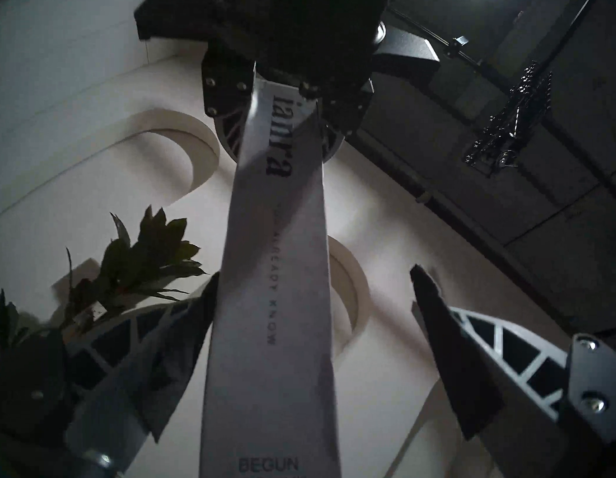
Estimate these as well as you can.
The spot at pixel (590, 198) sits 2.72 m from the camera.
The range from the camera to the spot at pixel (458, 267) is 1.96 m.
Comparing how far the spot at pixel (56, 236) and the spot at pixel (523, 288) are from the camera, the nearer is the spot at pixel (56, 236).
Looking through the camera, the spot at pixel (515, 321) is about 1.87 m away.
